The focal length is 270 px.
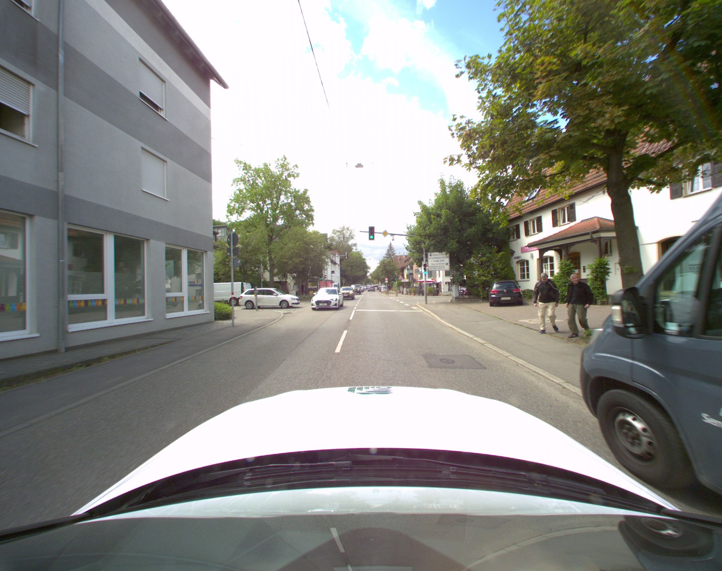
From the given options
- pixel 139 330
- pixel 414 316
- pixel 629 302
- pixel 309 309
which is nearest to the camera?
pixel 629 302

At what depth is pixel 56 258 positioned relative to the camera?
6.37 m

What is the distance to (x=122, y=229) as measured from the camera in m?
7.97

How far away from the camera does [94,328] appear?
23.3 feet

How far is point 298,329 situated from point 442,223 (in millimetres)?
14055

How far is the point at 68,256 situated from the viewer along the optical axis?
21.7 feet

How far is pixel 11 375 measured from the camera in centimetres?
459

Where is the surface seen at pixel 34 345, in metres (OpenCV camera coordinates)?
(-7.30, 1.34, 5.95)

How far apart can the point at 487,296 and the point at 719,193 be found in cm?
1912

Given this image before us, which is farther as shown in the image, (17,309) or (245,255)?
(245,255)

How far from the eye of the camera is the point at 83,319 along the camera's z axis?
704 centimetres

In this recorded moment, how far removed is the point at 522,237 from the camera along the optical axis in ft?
64.2

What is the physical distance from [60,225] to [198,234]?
193 inches

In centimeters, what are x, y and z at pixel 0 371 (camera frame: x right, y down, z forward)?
(-652, 153, 481)

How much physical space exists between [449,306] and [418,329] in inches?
352

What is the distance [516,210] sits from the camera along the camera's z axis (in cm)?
768

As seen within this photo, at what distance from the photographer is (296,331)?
9481mm

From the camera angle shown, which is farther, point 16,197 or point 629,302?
point 16,197

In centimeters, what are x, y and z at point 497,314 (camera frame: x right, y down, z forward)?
(612, 142, 1263)

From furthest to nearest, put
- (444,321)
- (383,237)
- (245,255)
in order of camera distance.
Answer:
(245,255), (383,237), (444,321)

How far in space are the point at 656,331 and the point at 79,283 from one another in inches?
1466

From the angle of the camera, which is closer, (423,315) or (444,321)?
(444,321)

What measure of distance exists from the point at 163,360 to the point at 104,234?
456 cm
